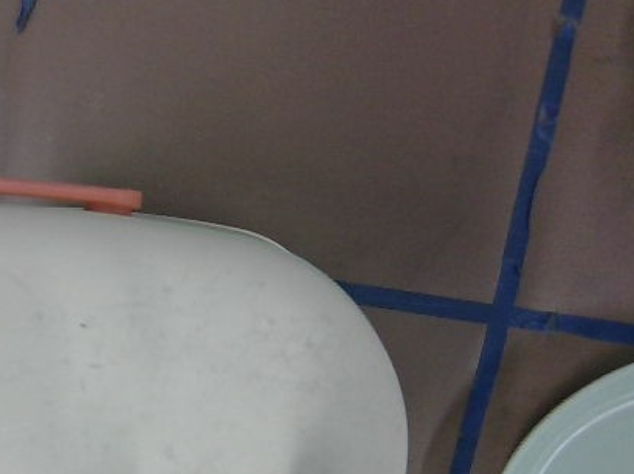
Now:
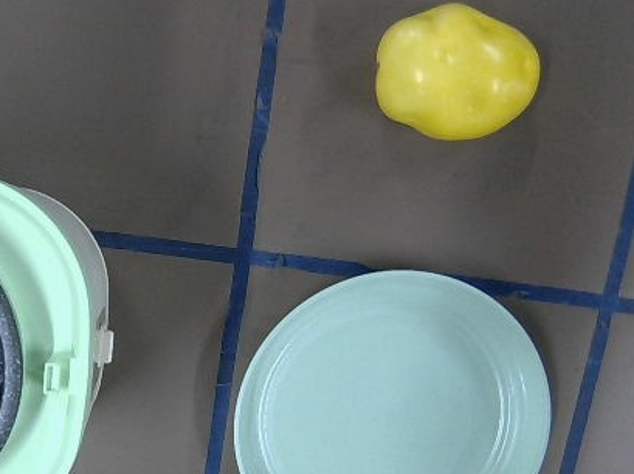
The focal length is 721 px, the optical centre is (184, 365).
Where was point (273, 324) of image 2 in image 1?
[532, 403]
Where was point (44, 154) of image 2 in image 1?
[250, 178]
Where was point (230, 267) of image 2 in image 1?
[481, 328]
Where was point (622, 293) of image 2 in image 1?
out of view
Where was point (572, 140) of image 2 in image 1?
out of view
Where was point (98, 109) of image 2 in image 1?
[325, 121]
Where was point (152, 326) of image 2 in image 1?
hidden
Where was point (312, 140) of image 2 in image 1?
[610, 166]
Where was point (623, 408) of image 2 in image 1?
out of view
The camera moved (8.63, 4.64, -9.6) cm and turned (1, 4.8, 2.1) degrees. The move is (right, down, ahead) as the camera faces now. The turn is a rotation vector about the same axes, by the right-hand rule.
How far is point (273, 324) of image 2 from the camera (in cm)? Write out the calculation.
Match in image 1: (532, 403)
Lens distortion: small
With the camera's turn undone = (532, 403) rotated by (-1, -4.8, -2.1) degrees = (462, 403)
Disparity in x = 462 - 273 = 189 px
Pixels from centre = 462 - 184 = 278 px
Depth = (focal length * move right - pixels from centre * move ahead) / disparity = (721 * 8.63 - 278 * (-9.6)) / 189 = (6222.23 - (-2668.8)) / 189 = 8891.03 / 189 = 47.0 cm
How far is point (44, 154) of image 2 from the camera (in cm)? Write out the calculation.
Match in image 1: (250, 178)
Lens distortion: small
With the camera's turn undone = (250, 178) rotated by (-1, -4.8, -2.1) degrees = (183, 191)
Disparity in x = 183 - 44 = 139 px
Pixels from centre = 183 - 184 = -1 px
Depth = (focal length * move right - pixels from centre * move ahead) / disparity = (721 * 8.63 - (-1) * (-9.6)) / 139 = (6222.23 - 9.6) / 139 = 6212.63 / 139 = 44.7 cm
